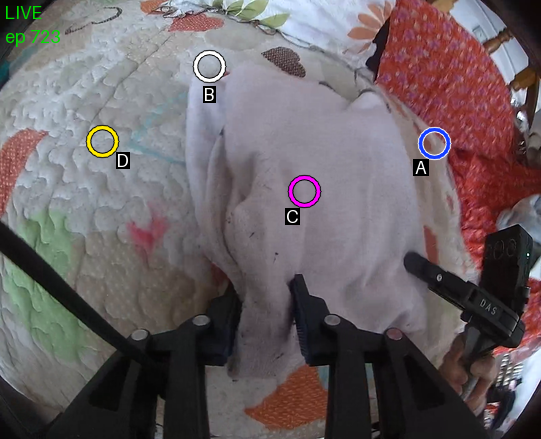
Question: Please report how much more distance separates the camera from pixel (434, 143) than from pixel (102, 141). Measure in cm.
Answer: Along the optical axis, pixel (434, 143) is offset behind pixel (102, 141) by 31.0 cm.

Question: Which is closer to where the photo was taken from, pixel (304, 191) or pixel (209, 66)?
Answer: When pixel (304, 191) and pixel (209, 66) are compared by distance to the camera, the closer is pixel (304, 191).

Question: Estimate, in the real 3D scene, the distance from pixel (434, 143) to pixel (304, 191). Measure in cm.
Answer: Straight-line distance, pixel (434, 143) to pixel (304, 191): 59.3 cm.

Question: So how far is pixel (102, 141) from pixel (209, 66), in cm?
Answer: Pixel (102, 141) and pixel (209, 66) are 14.7 cm apart.

